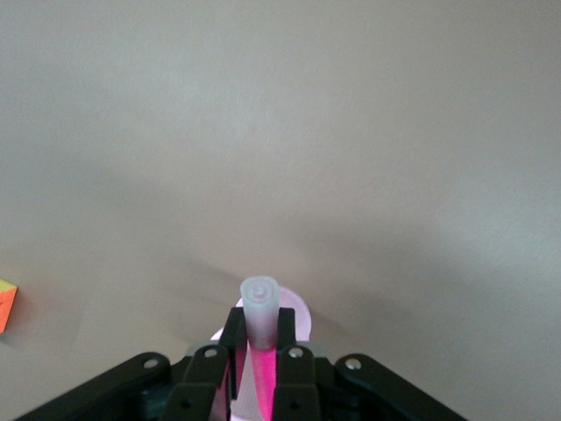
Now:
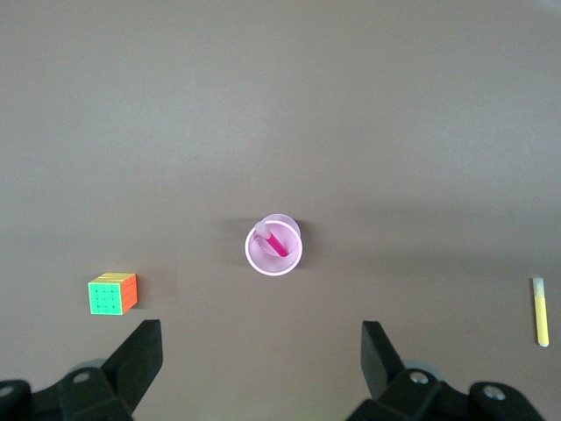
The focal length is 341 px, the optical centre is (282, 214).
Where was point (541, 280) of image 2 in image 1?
out of view
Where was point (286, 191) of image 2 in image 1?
[314, 258]
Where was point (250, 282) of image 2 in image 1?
hidden
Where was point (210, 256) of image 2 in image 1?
[148, 309]
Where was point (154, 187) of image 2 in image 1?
[99, 160]
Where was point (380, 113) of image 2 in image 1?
[532, 194]
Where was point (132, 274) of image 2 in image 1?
[13, 287]
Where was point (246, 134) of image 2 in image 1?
[287, 136]
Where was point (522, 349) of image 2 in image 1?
out of view
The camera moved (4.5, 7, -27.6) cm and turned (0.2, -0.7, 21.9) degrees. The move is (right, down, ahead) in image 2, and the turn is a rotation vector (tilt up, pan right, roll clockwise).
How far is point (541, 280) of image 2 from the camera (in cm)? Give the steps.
Same point in image 1: out of view, so can't triangulate
Estimated depth ≈ 60.9 cm
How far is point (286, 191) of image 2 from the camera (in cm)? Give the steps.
Same point in image 1: (314, 258)
Lens distortion: small
Corrected for the turn = (314, 258) rotated by (-0.2, 0.7, -21.9) degrees = (332, 243)
Parallax in y = 243 - 191 = 52 px
Pixels from centre = 243 - 214 = 29 px
Depth = (focal length · move down - pixels from centre · move ahead) / parallax = (341 · 7 - 29 · (-27.6)) / 52 = (2387 - (-800.4)) / 52 = 3187.4 / 52 = 61.3 cm
